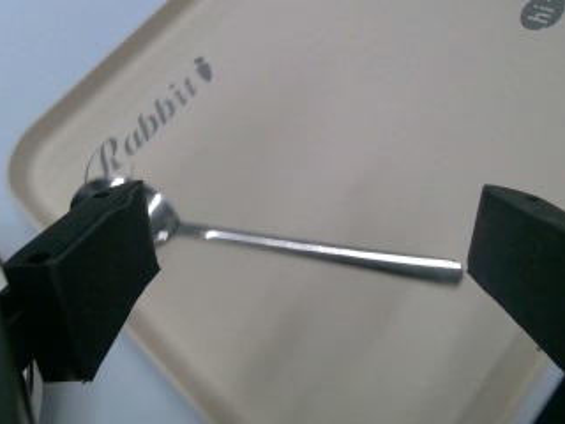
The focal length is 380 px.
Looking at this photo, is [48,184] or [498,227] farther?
[48,184]

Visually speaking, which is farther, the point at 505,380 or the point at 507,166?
the point at 507,166

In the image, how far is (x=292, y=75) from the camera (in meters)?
0.216

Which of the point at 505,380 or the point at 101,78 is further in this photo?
the point at 101,78

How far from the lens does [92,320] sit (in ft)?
0.246

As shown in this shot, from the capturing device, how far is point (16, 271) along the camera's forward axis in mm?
65

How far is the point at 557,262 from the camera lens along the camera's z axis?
7.4 cm

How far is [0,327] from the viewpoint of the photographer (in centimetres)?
5.9

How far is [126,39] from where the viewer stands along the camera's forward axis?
0.770 ft

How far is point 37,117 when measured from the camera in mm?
222

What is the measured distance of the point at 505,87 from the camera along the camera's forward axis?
0.630 ft

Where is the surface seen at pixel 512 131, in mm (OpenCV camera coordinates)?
(112, -39, 183)

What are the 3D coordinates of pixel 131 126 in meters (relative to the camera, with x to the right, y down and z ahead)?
(-0.087, -0.050, 0.222)

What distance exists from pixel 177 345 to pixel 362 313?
8.4cm

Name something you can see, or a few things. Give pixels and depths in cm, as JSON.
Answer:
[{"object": "slim silver metal spoon", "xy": [301, 249], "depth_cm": 18.0}]

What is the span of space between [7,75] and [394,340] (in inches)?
11.44

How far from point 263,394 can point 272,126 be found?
0.429ft
